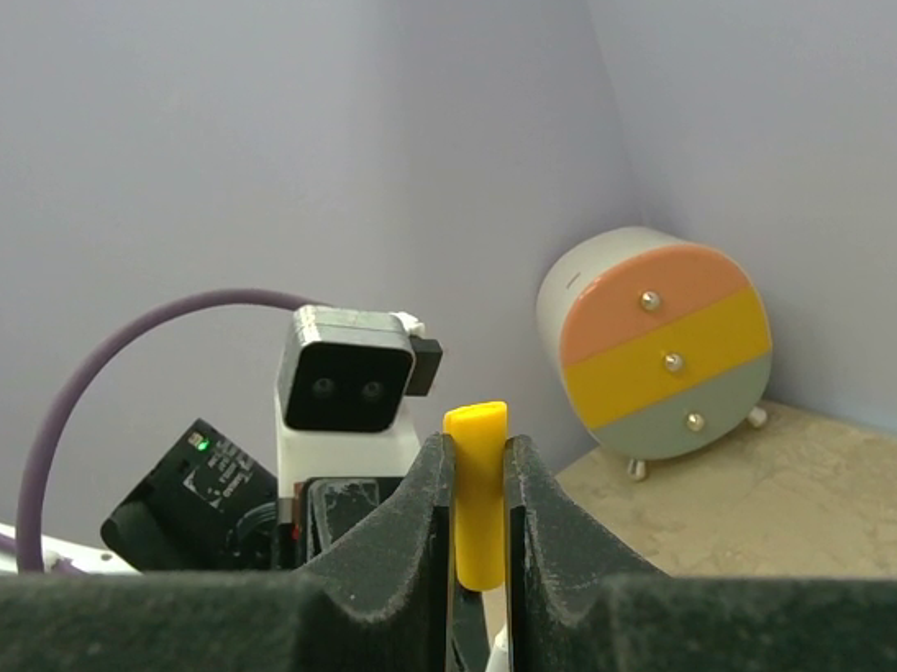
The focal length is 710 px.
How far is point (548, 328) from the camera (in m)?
0.811
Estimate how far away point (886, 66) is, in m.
0.591
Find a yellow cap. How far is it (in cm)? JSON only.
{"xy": [473, 423], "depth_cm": 13.7}
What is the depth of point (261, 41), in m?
0.690
